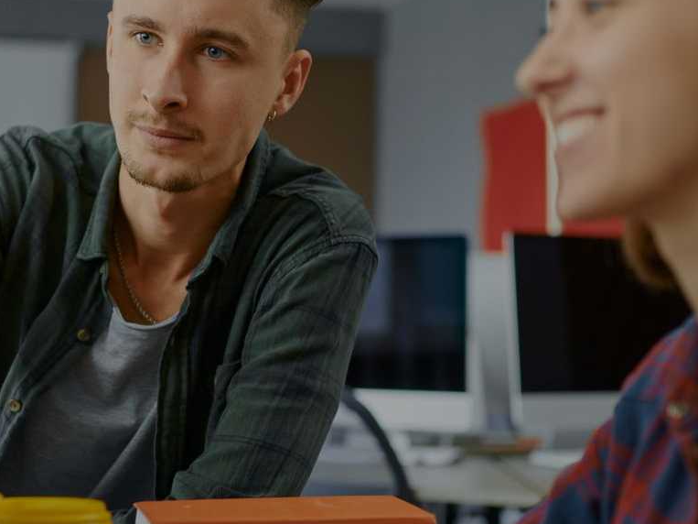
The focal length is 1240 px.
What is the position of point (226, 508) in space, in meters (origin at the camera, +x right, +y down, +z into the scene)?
(-0.09, 0.19, 0.95)

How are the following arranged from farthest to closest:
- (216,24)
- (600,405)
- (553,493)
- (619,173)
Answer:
1. (600,405)
2. (216,24)
3. (553,493)
4. (619,173)

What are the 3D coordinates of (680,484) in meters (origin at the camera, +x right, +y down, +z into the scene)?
(0.20, 0.14, 0.81)

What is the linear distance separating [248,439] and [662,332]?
197 centimetres

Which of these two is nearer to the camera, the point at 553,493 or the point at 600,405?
the point at 553,493

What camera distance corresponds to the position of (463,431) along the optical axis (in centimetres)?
322

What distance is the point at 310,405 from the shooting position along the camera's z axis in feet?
4.28

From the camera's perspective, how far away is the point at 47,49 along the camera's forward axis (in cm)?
726

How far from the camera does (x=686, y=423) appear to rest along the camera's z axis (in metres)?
0.81

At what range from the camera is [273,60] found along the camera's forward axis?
145 cm

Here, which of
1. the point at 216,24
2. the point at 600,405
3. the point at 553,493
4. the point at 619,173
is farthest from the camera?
the point at 600,405

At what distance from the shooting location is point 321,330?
1347mm

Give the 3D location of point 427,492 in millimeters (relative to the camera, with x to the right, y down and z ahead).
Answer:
(155, 468, 2596)

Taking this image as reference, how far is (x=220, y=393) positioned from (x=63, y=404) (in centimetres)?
21

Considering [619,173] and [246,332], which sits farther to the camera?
[246,332]

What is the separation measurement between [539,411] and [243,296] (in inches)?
62.8

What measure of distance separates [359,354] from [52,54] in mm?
4699

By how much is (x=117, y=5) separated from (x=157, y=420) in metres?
0.48

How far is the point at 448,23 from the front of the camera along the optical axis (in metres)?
6.85

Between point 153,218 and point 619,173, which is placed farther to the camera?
point 153,218

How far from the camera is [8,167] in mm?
1491

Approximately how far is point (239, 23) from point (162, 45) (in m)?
0.09

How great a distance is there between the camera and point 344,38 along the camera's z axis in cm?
773
